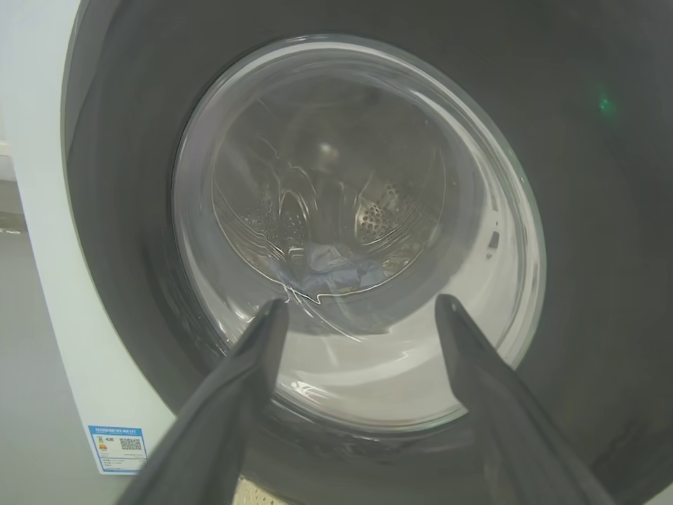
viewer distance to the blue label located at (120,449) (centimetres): 48.4
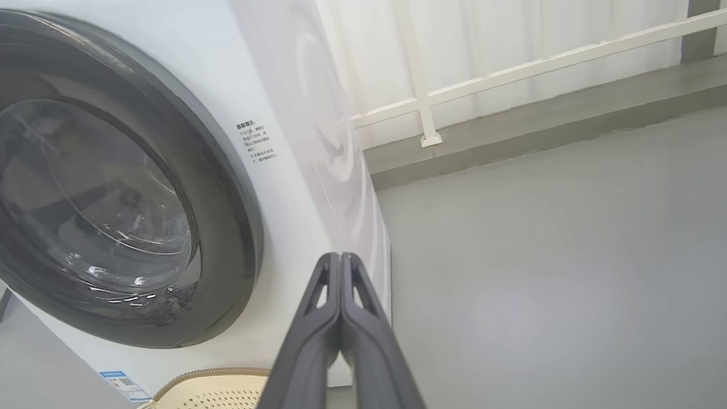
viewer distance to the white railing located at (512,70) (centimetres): 124.0
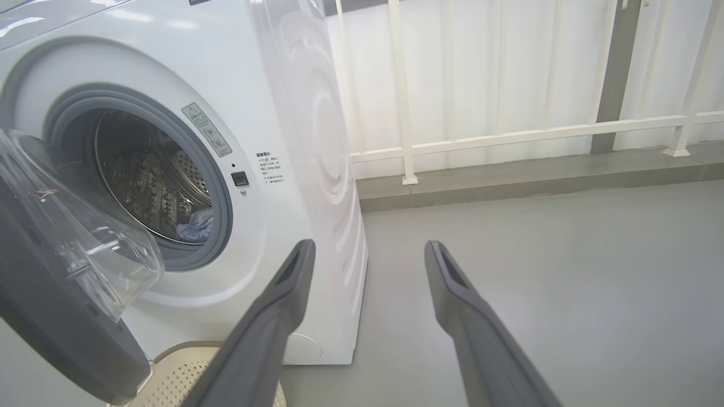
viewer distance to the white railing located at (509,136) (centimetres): 122.7
